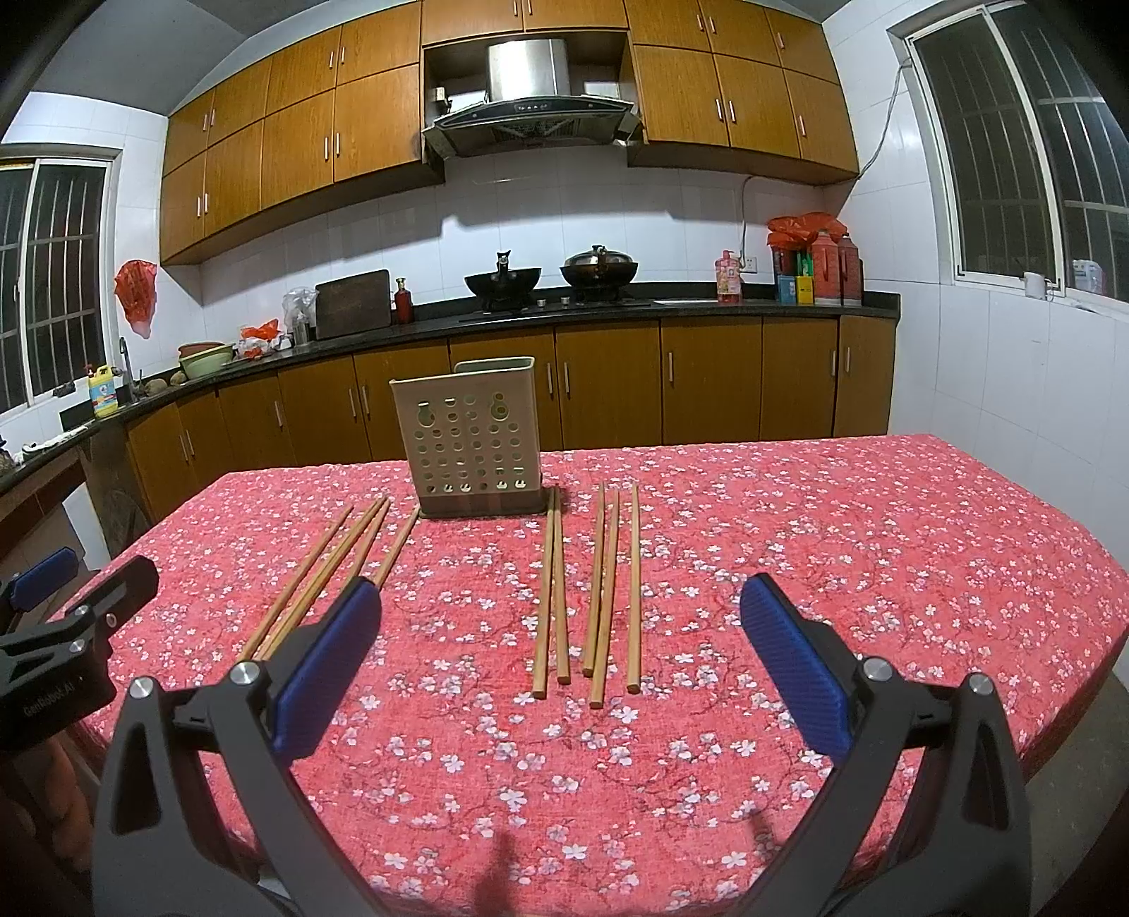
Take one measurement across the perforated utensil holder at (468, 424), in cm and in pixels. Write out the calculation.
True span: about 12.8 cm
Edges: (404, 444), (538, 434)
Span in the image = sqrt((538 - 404)^2 + (444 - 434)^2) = 134 px
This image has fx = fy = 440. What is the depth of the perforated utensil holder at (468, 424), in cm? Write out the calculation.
Depth = focal length * true span / span in the image = 440 * 12.8 / 134 = 42.0 cm
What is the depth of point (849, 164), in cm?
136.0
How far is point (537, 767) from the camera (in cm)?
17.1
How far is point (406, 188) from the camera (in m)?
1.675
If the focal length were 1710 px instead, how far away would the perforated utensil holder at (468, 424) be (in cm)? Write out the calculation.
Depth = focal length * true span / span in the image = 1710 * 12.8 / 134 = 163.3 cm
